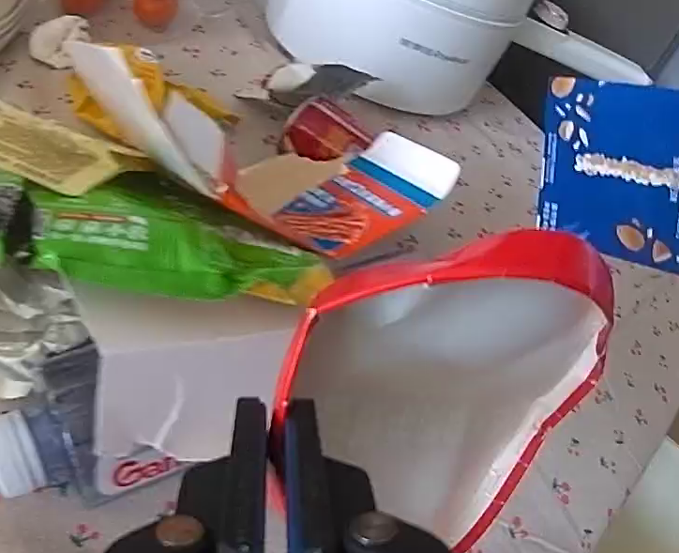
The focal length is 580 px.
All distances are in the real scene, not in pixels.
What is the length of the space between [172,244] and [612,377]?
13.42 inches

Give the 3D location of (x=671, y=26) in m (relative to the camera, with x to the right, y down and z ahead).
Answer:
(0.406, -0.292, 0.562)

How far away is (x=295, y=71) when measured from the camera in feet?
1.225

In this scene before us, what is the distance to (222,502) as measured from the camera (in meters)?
0.084

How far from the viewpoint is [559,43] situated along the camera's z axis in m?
0.528

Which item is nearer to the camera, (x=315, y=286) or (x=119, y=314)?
(x=119, y=314)

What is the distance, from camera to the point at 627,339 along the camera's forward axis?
428 mm

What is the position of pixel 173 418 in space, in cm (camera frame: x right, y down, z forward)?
(-5.6, 4.9, 18.9)

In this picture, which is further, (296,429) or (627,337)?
(627,337)

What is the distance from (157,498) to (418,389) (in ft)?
0.481

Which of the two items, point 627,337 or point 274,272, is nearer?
point 274,272

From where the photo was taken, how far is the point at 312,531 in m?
0.076

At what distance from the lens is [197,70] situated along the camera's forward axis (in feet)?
1.409

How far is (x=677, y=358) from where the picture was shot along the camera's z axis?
17.32 inches

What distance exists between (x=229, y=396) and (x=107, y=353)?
0.052m

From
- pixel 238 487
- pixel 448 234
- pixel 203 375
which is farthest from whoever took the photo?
pixel 448 234

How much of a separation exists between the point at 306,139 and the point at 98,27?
0.730 ft

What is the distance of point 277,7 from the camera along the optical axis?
1.524ft

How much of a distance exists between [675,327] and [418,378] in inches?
17.23

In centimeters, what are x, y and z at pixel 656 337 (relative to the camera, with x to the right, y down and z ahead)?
(27.6, 5.2, 44.5)

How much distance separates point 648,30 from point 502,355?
64.9 centimetres

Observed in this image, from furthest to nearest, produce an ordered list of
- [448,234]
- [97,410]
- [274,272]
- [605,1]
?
[605,1]
[448,234]
[274,272]
[97,410]

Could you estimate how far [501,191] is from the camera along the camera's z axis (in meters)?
0.484
